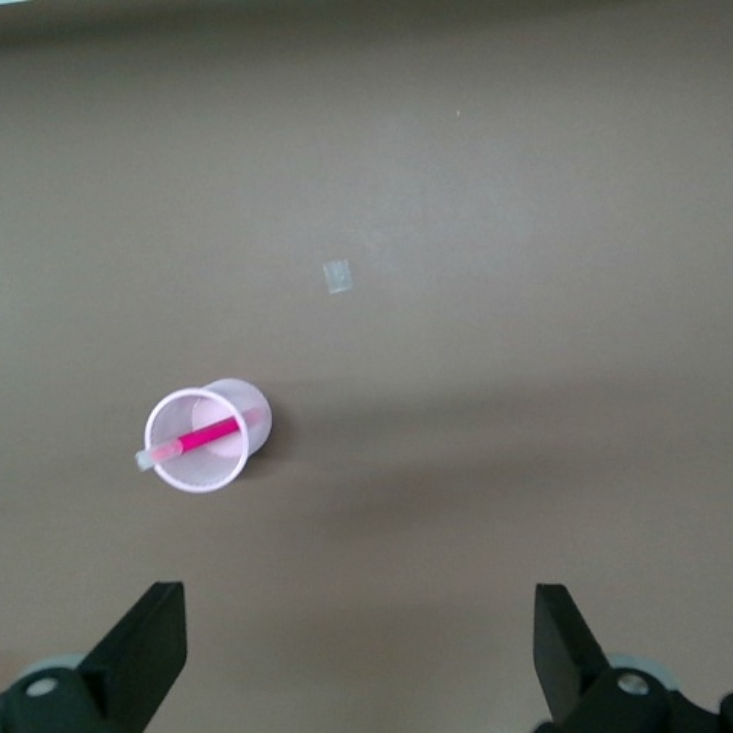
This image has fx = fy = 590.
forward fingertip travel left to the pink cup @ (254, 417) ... 381 mm
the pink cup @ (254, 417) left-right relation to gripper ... left
